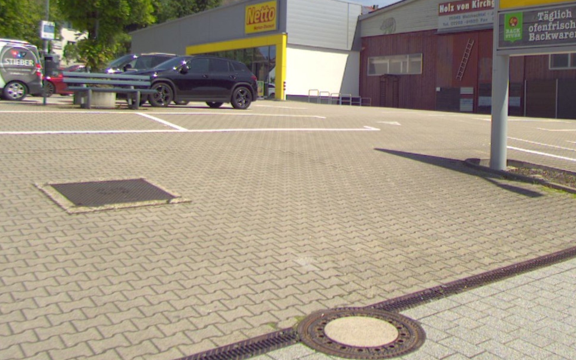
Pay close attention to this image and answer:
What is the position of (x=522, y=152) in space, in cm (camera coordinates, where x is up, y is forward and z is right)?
(52, 1178, 480)

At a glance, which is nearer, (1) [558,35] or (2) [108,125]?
(1) [558,35]

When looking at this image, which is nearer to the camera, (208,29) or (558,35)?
(558,35)

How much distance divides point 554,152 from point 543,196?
15.8 feet

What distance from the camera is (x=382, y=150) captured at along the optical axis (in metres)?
10.6

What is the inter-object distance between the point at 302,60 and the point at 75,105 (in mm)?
25194

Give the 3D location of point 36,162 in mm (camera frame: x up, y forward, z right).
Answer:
(231, 7785, -3116)

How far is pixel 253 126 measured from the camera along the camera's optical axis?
12.3 metres

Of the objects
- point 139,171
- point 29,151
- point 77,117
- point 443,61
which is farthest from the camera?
point 443,61

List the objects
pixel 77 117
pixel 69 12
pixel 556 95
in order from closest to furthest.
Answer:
pixel 77 117
pixel 69 12
pixel 556 95

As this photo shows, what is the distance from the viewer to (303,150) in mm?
9970

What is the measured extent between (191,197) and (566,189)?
532 cm

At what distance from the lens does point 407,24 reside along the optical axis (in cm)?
3704

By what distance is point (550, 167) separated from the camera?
1005 centimetres

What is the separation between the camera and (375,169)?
28.9 ft

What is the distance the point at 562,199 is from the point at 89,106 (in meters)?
10.5

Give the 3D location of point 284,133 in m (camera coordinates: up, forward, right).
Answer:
(0.89, 11.68, -0.05)

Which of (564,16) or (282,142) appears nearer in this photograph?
(564,16)

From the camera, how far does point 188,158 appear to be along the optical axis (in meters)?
8.74

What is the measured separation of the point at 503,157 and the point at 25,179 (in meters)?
7.27

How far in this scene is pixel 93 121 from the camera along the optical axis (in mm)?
11174

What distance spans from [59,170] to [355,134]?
21.4ft

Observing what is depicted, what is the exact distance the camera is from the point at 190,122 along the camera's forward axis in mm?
12132
